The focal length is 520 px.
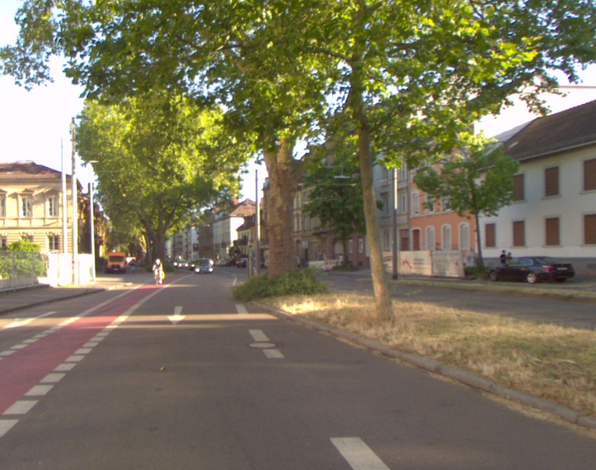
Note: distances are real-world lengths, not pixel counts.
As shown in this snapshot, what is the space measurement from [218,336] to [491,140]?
30.8m

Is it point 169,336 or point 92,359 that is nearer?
point 92,359

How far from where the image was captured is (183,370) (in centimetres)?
737

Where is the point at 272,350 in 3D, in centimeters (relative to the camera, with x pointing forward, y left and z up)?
(921, 54, -203)

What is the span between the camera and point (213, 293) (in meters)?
23.8

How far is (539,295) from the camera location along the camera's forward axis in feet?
67.5

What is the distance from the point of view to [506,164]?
37061 millimetres

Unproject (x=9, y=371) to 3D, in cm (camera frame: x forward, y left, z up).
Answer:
(710, 444, -211)

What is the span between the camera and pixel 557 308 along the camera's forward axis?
58.6 ft

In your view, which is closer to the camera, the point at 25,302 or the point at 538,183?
the point at 25,302

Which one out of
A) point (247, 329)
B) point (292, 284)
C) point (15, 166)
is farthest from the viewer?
point (15, 166)

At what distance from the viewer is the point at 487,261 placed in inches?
1748

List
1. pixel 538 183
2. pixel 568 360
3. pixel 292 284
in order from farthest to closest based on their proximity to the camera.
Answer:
pixel 538 183
pixel 292 284
pixel 568 360

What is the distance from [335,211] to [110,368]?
157 feet

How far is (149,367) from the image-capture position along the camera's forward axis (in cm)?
758

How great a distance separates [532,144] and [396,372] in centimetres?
3816

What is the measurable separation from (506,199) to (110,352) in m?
31.3

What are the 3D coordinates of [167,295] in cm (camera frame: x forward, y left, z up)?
(2233, 592, -272)

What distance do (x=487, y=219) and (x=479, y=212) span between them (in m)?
4.34

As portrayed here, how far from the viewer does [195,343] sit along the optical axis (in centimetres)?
979

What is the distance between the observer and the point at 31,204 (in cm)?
5603

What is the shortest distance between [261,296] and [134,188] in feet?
142
